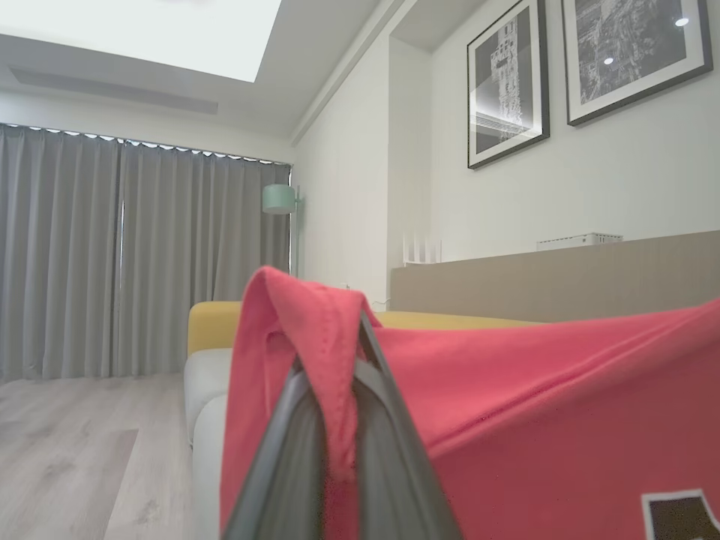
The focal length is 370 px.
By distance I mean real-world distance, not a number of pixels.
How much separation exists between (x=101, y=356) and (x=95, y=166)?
1.619 m

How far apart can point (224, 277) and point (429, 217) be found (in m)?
2.159

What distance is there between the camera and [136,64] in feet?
8.441

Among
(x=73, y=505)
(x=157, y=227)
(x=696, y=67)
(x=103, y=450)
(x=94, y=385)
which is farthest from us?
(x=157, y=227)

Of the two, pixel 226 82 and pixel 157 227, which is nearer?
pixel 226 82

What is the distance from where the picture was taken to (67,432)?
1.696m

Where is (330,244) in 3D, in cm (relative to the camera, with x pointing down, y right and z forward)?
(-18.6, -21.6, 266.2)

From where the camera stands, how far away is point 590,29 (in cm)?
126.5

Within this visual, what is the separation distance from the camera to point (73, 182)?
2.904m

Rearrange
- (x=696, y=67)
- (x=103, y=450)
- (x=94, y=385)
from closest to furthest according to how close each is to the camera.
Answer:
(x=696, y=67) < (x=103, y=450) < (x=94, y=385)

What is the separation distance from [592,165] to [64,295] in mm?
3597

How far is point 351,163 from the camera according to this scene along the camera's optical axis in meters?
2.399

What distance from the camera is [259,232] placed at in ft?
11.716

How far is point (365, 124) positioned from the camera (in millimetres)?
2239

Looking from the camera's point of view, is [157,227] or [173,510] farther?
[157,227]

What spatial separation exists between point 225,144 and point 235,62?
1043 millimetres

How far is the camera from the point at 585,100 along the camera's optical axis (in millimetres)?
1271

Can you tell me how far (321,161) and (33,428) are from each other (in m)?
2.495

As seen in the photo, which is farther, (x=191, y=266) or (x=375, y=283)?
(x=191, y=266)

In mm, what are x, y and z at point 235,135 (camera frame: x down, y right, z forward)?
(-1293, -1199, 3499)

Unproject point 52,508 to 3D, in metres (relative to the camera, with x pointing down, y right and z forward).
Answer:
(0.791, -1.018, 1.076)

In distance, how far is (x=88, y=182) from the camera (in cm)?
295.6

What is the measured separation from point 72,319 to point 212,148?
6.319ft
